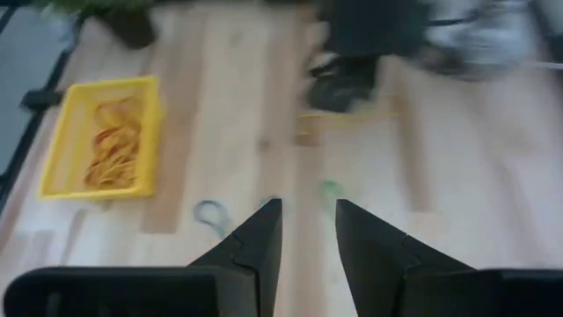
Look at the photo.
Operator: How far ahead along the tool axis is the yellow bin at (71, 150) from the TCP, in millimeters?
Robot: 232
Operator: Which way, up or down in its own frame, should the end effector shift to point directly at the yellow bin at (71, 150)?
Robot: down
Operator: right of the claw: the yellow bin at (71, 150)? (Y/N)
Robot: N
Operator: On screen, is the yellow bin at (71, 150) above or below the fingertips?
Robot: above
